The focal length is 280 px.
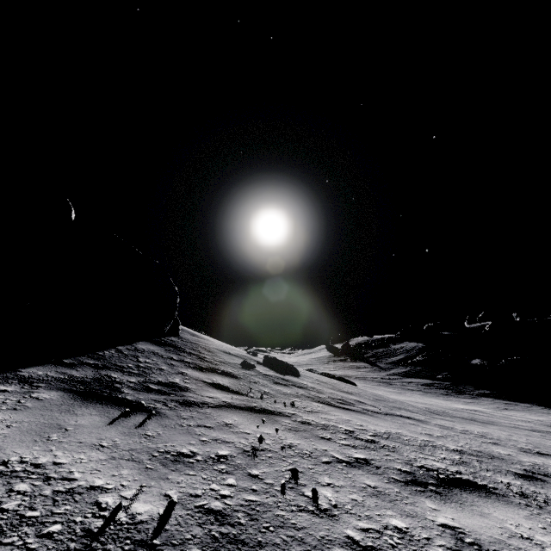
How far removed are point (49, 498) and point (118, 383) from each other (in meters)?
2.52

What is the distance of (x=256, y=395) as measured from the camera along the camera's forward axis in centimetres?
473

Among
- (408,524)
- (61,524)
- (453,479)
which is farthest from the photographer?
(453,479)

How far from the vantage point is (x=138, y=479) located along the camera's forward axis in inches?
63.4

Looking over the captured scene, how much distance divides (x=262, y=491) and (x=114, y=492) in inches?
32.7

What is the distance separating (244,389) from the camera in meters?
4.89

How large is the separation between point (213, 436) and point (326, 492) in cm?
110

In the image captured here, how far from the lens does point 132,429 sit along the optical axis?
2.31 metres

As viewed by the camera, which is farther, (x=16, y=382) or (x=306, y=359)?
(x=306, y=359)

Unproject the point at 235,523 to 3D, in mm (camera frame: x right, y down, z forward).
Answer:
(-200, 1238, 1378)

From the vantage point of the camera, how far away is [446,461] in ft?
9.89

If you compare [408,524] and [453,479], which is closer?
[408,524]

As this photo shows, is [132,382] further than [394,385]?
No

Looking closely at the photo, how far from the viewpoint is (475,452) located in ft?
12.3

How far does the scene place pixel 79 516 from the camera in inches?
48.9

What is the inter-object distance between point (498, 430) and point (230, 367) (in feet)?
25.0

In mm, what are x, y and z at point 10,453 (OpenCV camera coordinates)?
(-1588, 1066, 1652)

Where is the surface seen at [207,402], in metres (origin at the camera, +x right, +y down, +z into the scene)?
(-0.89, 1.64, 3.56)

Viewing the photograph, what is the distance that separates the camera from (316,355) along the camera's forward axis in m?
61.9

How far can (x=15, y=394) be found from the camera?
2650 millimetres

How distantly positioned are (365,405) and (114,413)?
5.79 m

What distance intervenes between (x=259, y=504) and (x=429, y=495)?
4.52 ft

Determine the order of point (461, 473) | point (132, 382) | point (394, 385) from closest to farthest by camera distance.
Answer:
point (461, 473), point (132, 382), point (394, 385)
